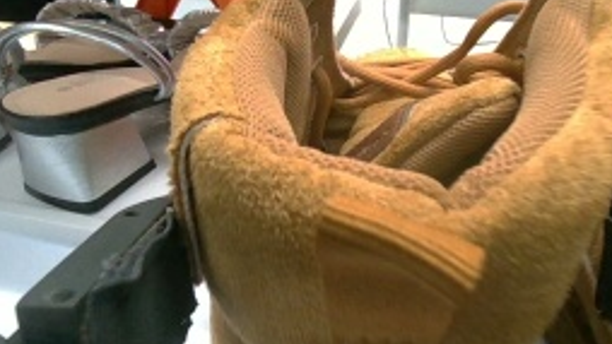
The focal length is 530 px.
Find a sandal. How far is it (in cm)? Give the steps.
Pixel: (85, 157)
Opposite edges: (102, 25), (112, 198)
Span in pixels = √((112 − 102)² + (198 − 25)²) = 173 px
Real span ≈ 8.5 cm
Distance from the camera = focal length × real span ÷ span in pixels = 530 × 8.5 ÷ 173 = 26.0 cm
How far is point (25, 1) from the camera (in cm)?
141.3
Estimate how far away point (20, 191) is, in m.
0.276
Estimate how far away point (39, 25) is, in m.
0.249
